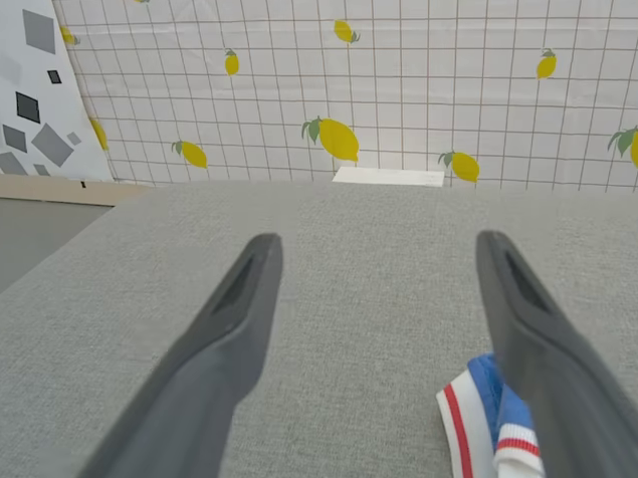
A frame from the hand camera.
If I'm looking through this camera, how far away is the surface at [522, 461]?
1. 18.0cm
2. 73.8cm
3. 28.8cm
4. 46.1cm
1. 18.0cm
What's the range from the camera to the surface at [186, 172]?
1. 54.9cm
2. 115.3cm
2. 115.3cm
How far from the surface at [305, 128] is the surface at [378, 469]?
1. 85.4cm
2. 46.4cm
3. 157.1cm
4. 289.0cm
1. 85.4cm
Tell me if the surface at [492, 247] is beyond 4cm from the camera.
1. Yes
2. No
1. Yes
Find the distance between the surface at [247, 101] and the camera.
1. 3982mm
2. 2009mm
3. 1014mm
3. 1014mm
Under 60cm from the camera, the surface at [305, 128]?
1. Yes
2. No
2. No
